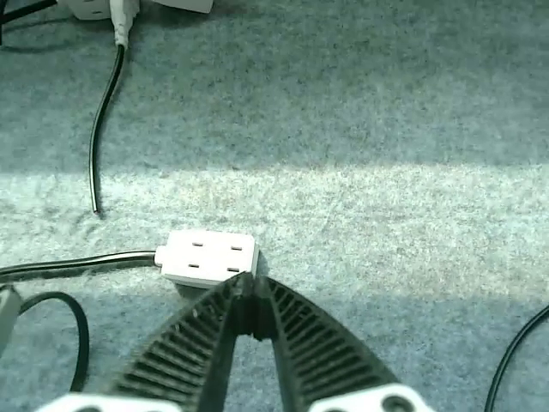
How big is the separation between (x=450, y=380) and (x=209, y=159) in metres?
0.184

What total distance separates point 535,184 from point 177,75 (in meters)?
0.242

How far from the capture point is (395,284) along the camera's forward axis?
217mm

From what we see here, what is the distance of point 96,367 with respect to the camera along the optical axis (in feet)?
0.647

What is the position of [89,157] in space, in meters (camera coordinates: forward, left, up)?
(0.241, 0.121, 0.031)

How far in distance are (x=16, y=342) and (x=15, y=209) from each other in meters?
0.077

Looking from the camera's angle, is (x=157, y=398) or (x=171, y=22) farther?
(x=171, y=22)

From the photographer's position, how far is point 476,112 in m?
0.257

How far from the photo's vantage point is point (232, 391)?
19.5 centimetres

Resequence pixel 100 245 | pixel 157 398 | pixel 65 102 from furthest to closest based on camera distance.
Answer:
pixel 65 102
pixel 100 245
pixel 157 398

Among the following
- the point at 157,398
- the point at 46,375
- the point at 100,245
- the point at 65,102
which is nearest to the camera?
the point at 157,398

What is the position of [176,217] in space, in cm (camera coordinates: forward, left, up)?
(22.9, 6.4, -0.6)

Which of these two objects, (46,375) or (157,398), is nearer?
(157,398)

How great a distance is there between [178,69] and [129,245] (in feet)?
0.418

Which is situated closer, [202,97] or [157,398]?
[157,398]

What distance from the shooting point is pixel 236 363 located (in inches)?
7.85

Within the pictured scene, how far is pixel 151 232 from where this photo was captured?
225 mm

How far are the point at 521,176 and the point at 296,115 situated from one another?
14.6 cm

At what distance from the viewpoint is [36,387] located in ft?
0.636

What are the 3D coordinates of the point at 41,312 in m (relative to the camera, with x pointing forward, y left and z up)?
(0.207, 0.130, -0.056)

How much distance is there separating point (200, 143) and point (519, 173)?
0.201 metres

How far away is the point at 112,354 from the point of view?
19.9 centimetres

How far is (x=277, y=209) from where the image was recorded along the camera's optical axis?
232mm
